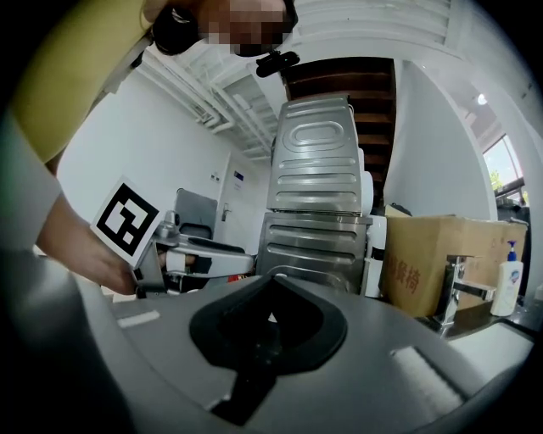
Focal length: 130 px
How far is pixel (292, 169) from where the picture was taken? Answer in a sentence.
The z-distance from the camera to pixel (292, 169) is 66.5 cm.
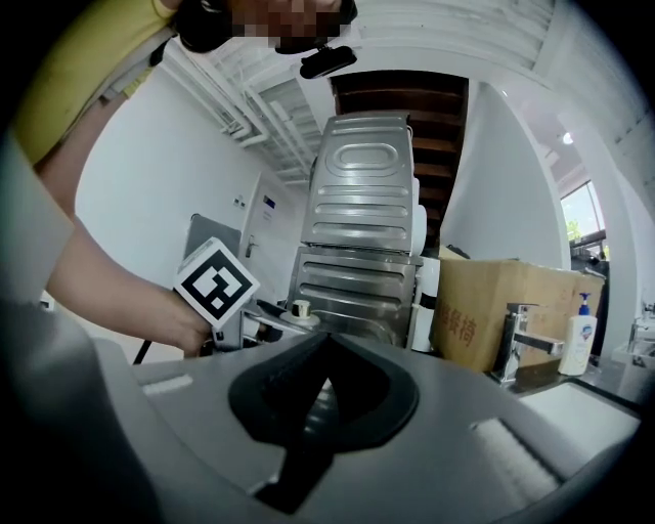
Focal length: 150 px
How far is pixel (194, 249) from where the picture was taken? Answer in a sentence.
The z-distance from the camera to pixel (194, 249) is 120.6 cm.
